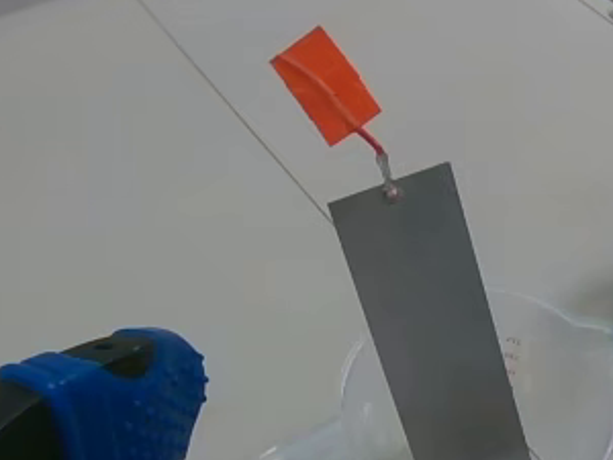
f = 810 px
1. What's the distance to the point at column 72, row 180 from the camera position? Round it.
~47 cm.
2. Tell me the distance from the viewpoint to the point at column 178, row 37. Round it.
~56 cm.
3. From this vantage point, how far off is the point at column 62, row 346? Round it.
~39 cm.
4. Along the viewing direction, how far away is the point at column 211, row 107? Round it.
~51 cm.
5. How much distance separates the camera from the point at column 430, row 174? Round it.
~27 cm.
